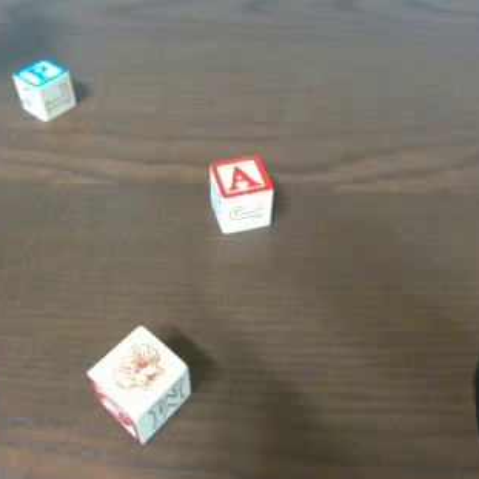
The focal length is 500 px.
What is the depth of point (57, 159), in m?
0.341
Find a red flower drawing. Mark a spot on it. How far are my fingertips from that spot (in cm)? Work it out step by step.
Where the fingertips would meet: at (223, 383), depth ≈ 9.5 cm
Red flower drawing: at (140, 381), depth ≈ 20.2 cm
Forward = object depth - fingertip depth = 20.2 - 9.5 = 10.7 cm
Right of the fingertips ≈ -3.4 cm
Down from the fingertips ≈ 3.9 cm
Straight-line distance = √(forward² + right² + down²) = √(10.7² + (-3.4)² + 3.9²) = 11.9 cm
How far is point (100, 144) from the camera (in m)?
0.352
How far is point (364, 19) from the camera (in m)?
0.482
